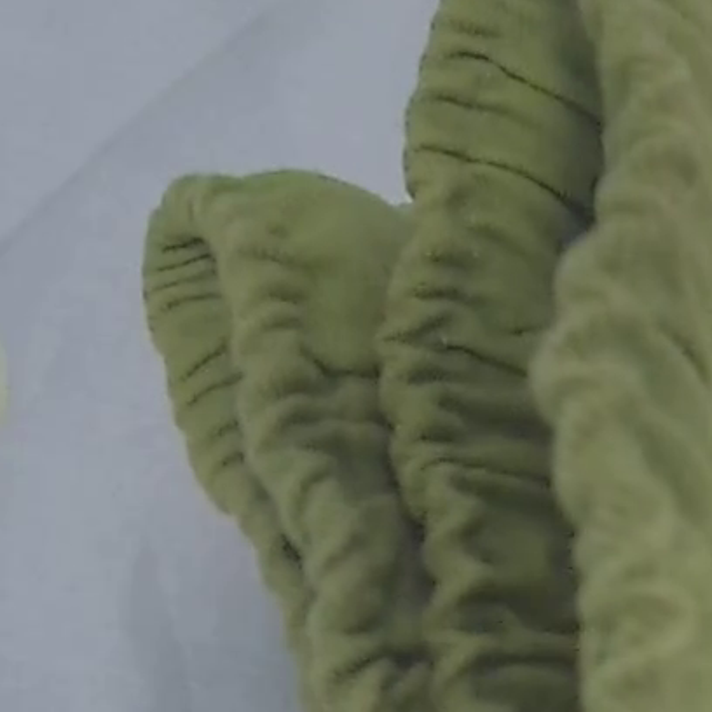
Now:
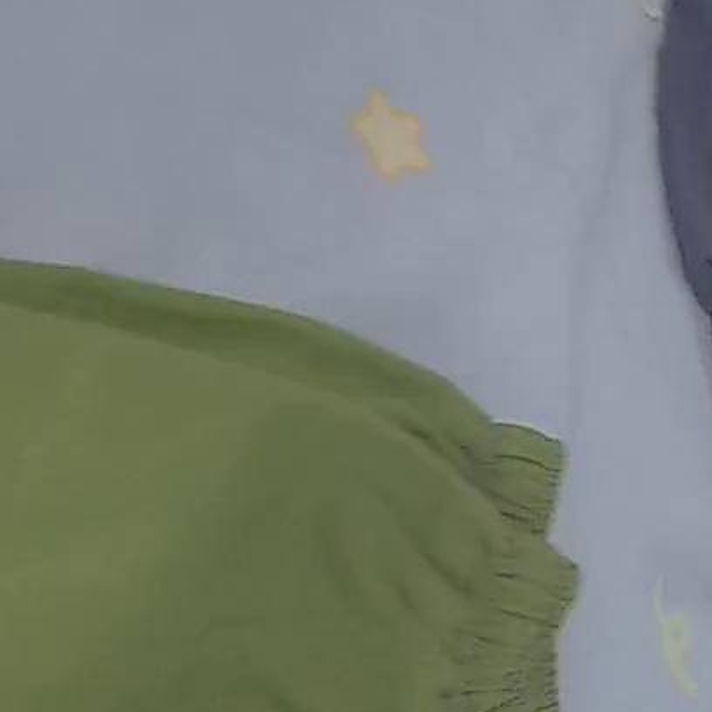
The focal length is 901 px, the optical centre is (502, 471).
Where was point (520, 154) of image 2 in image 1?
out of view
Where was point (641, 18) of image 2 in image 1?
out of view
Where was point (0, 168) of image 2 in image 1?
out of view
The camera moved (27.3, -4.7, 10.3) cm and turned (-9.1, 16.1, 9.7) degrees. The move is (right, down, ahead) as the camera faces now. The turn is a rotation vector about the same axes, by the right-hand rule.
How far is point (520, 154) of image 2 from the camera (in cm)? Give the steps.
In image 1: out of view, so can't triangulate
Depth by eye ~ 37.1 cm
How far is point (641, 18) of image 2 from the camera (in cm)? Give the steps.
In image 1: out of view, so can't triangulate
Depth by eye ~ 46.6 cm
